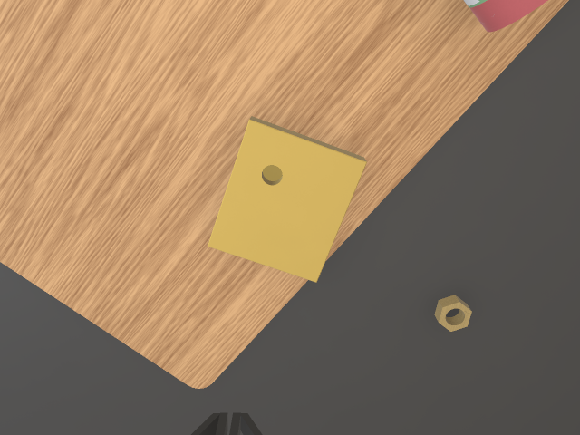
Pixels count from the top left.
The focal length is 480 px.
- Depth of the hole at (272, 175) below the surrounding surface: 0.9 cm
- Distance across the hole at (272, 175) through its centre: 1.2 cm
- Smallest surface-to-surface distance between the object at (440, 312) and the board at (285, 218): 8.3 cm
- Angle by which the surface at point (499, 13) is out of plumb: 27°
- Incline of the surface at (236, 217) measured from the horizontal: 0°
